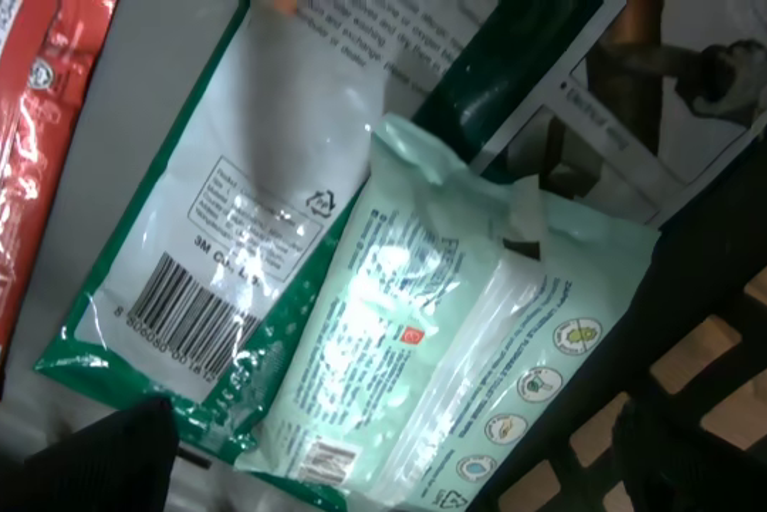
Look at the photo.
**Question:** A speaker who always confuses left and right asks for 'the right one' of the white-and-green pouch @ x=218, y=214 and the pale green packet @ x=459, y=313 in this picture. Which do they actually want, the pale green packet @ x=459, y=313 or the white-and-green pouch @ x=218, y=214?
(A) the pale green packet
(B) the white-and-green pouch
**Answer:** (B) the white-and-green pouch

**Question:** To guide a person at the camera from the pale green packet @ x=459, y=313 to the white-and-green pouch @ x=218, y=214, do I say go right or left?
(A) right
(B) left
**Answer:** (B) left

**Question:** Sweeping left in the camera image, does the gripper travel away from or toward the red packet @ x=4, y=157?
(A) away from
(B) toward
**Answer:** (B) toward

